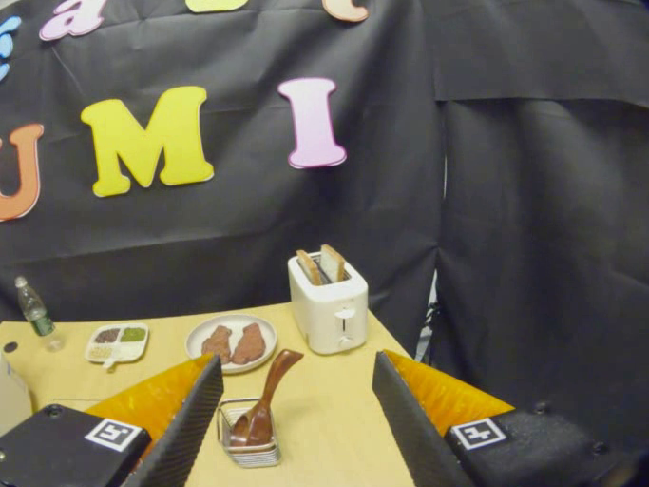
Input: What's the z-distance of the small bottle @ x=34, y=310 from the camera (millimeters)?
Output: The distance from the camera to the small bottle @ x=34, y=310 is 448 millimeters.
Input: i need the depth for the surface at x=467, y=235
(in millimeters)
Output: From where the picture was taken, the surface at x=467, y=235 is about 891 millimeters away.
Input: how far away is the divided dish @ x=116, y=341 from the camera in this shot
(in millimeters)
Output: The depth of the divided dish @ x=116, y=341 is 568 millimeters.
Input: Estimate the distance between the camera and the white toaster @ x=332, y=310. (in millimeters)
Output: The white toaster @ x=332, y=310 has a depth from the camera of 542 millimeters.
Input: How distant is the small bottle @ x=34, y=310 from the brown wooden spoon @ x=267, y=391 (millimeters)?
Output: The real-world distance between the brown wooden spoon @ x=267, y=391 and the small bottle @ x=34, y=310 is approximately 599 millimeters.
Input: From the camera, how far is the surface at x=514, y=287 (millimeters)?
Output: In camera coordinates, the surface at x=514, y=287 has a depth of 725 millimeters.
Input: At what distance from the camera does the brown wooden spoon @ x=267, y=391 appear (millimeters)?
Output: In this image, the depth of the brown wooden spoon @ x=267, y=391 is roughly 356 millimeters.
